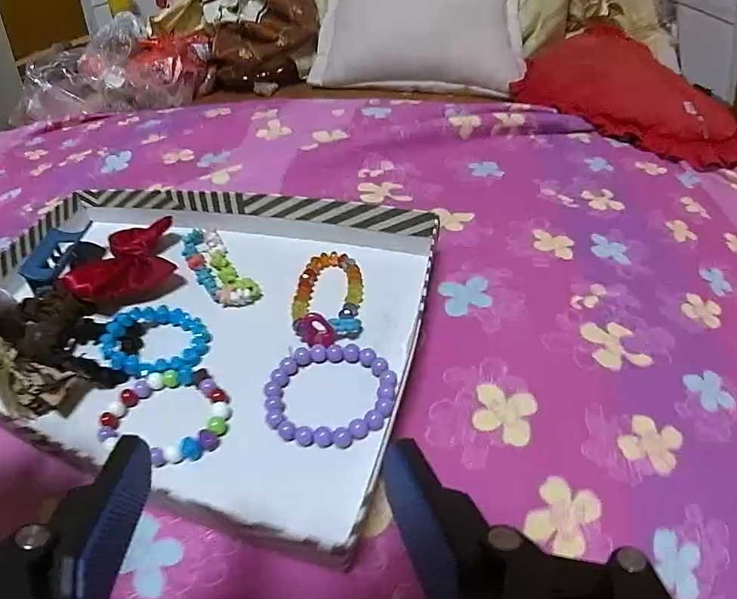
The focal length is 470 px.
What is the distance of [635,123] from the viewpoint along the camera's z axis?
532mm

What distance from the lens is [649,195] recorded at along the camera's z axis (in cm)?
41.8

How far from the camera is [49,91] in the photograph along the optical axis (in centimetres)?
66.8

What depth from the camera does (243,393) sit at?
23.5 cm

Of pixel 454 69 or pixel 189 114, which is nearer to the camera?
pixel 189 114

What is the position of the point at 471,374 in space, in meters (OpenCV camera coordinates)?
(0.058, 0.040, 0.248)

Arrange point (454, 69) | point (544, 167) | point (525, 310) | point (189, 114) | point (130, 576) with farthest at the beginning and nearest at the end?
point (454, 69), point (189, 114), point (544, 167), point (525, 310), point (130, 576)

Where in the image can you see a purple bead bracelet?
[331, 395]

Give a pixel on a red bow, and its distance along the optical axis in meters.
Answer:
(118, 267), 0.284 meters

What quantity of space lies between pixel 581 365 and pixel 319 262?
182mm

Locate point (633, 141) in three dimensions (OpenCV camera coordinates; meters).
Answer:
(0.366, -0.208, 0.521)

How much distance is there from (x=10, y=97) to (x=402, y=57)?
51.97 inches

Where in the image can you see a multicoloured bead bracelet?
[168,414]

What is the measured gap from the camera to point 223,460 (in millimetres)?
204

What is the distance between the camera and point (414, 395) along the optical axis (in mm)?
238

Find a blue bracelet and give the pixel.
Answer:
[156,342]

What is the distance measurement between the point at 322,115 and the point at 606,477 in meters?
0.508

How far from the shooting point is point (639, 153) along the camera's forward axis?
505mm

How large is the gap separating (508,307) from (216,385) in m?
0.185

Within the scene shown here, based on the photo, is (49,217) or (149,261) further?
(49,217)

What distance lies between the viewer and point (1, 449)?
194 millimetres
